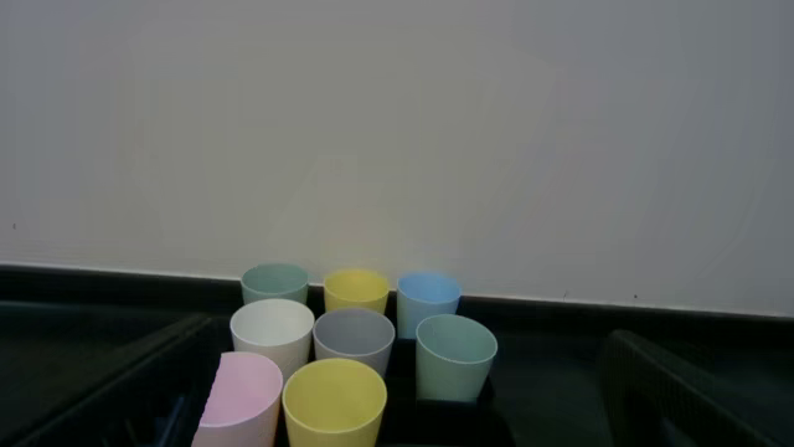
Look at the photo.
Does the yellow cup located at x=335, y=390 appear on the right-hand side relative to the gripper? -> No.
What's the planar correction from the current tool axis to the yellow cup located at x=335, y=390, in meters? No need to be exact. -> Left: 0.05 meters / down: 0.19 meters.
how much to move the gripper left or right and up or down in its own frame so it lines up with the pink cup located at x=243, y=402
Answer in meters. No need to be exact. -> Left: 0.13 meters / down: 0.20 meters.
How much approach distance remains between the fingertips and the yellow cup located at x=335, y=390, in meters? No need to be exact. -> Approx. 0.15 meters.
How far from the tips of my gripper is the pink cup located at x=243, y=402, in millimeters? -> Approx. 275 millimeters.
